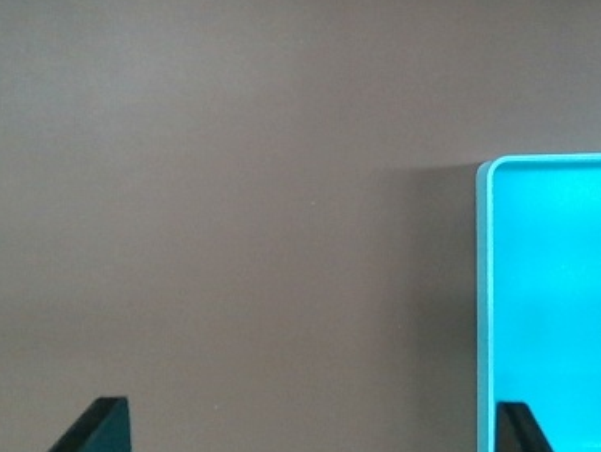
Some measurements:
Is point (116, 103) further away from the camera than point (113, 401)? (yes/no) yes
How long would a straight line from point (29, 425) to point (36, 193) be in mm? Close to 210mm.
Quick sanity check: point (29, 425) more than 900mm out from the camera? (yes/no) no
From the camera, how far is point (372, 423) in mm? Depth: 560mm.
How far away from the viewer does point (2, 385) sit in mm? Approximately 592mm.
